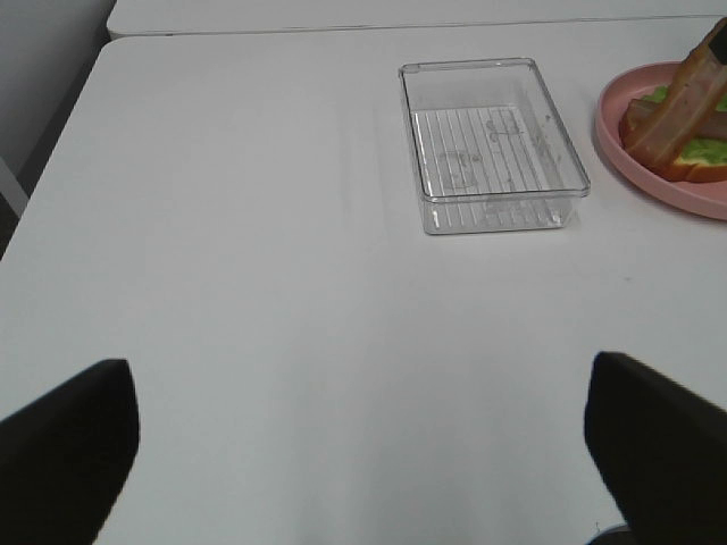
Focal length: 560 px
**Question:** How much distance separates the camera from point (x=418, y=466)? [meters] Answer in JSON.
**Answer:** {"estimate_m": 0.353}

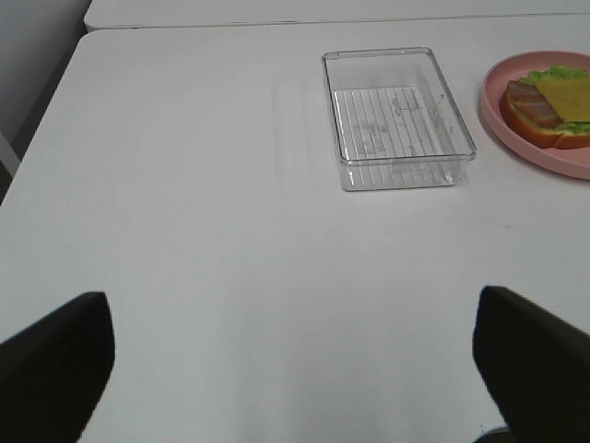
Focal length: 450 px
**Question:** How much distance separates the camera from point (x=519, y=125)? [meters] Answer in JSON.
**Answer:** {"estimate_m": 0.516}

